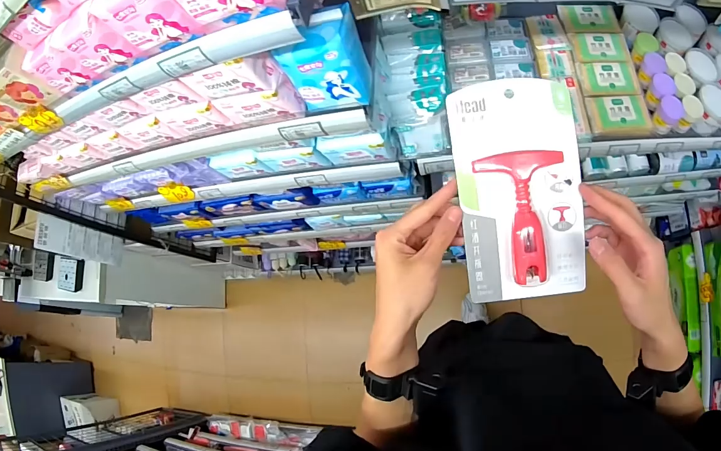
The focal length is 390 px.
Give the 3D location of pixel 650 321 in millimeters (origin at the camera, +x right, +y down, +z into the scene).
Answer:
(263, 90, 275)

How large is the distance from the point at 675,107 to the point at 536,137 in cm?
38.9

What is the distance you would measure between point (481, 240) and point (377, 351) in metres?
0.155

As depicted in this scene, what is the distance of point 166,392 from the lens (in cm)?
188.1

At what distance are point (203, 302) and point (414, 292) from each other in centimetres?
187.4

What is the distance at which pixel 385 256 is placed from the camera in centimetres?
37.0

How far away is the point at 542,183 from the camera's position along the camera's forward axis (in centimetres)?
34.8

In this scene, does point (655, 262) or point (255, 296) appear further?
point (255, 296)

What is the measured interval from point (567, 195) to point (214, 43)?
379mm

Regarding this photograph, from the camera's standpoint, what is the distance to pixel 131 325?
213.5 centimetres

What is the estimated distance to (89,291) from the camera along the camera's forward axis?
1.184 metres

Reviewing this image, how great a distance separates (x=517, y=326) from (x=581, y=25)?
566 mm

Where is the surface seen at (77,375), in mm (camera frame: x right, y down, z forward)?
(-1958, 979, 1962)

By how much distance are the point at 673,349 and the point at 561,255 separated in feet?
0.526

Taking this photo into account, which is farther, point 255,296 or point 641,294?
point 255,296

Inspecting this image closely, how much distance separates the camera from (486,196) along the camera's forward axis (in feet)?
1.182

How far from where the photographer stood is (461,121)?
0.354 meters

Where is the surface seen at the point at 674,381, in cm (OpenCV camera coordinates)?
(32.7, 17.0, 28.6)

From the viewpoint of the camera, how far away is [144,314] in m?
2.069

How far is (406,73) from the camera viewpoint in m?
0.608
